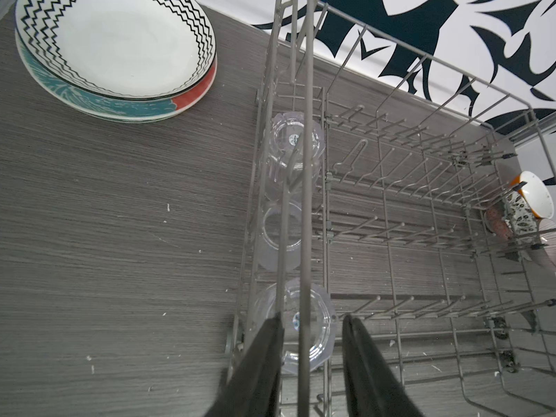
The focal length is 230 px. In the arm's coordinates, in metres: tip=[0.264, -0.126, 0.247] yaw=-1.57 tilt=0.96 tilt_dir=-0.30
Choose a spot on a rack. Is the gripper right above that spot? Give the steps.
Rack: pixel (402, 254)
Spot straight below the gripper: (236, 320)
Offset right in the image ≈ 0.275 m
Offset up in the image ≈ 0.098 m
Image right, in the arm's axes = (cos(yaw), sin(yaw)) = (cos(-1.57), sin(-1.57)) = (0.001, -1.000)
Image up, in the arm's axes = (-sin(yaw), cos(yaw)) = (1.000, 0.001)
Move = offset right * image right + offset up * image up = 0.275 * (0.001, -1.000) + 0.098 * (1.000, 0.001) = (0.098, -0.275) m
Goal = tip + move = (0.264, -0.126) + (0.098, -0.275) = (0.362, -0.401) m
Length of the move = sqrt(0.098^2 + (-0.275)^2) = 0.292 m
Lined up (within 0.02 m)? 0.292 >= 0.02, so no
